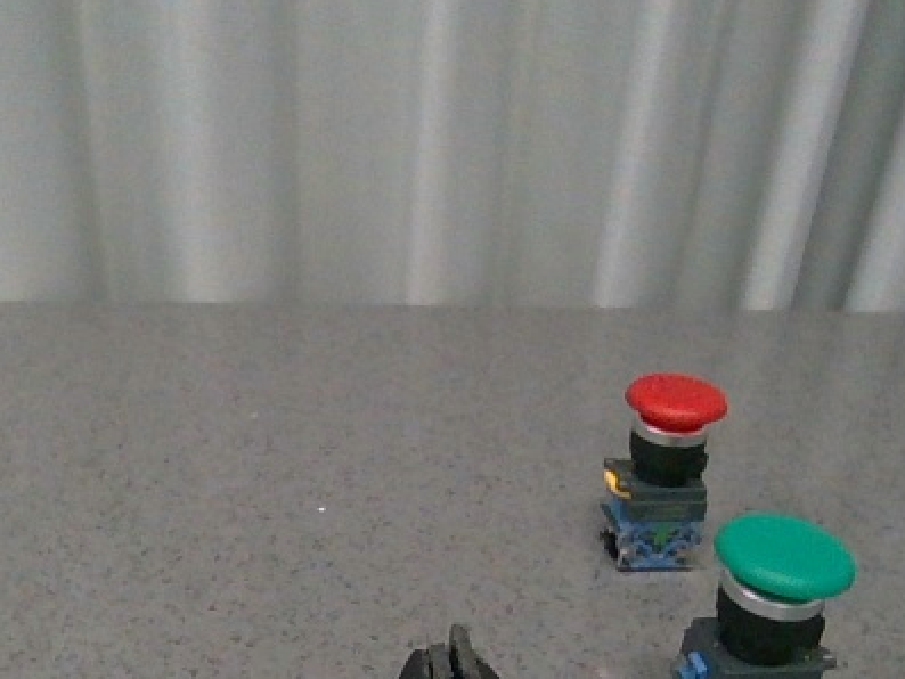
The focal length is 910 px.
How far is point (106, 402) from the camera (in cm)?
53.0
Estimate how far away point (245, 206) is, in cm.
65.2
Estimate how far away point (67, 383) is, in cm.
55.4
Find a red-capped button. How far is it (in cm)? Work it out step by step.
Location: (673, 404)
Edge pixels: (630, 404), (726, 404)
Size in pixels = 726 - 630 = 96 px
True size ≈ 3.7 cm
Depth = focal length · true size / size in pixels = 910 · 3.7 / 96 = 35.1 cm
